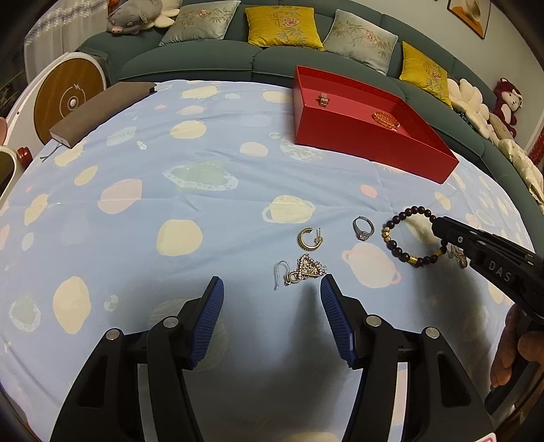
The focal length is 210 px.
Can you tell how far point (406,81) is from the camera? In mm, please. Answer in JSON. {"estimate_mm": 830}
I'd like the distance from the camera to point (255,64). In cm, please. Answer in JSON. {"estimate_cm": 66.0}
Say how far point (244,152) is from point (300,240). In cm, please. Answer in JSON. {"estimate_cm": 11.0}
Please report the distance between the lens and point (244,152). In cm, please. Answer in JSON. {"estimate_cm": 20.1}
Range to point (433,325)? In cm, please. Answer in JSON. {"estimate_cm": 12.1}
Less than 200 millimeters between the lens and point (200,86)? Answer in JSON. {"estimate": false}
